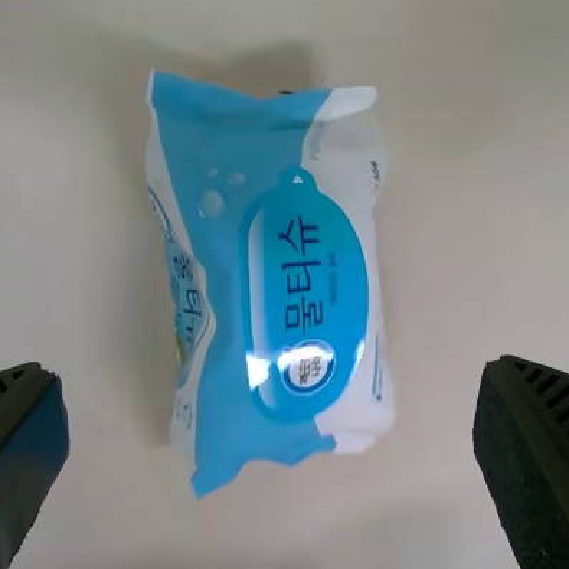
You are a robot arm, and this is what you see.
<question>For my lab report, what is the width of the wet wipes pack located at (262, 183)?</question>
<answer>7.3 centimeters.</answer>
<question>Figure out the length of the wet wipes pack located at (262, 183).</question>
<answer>12.7 centimeters.</answer>
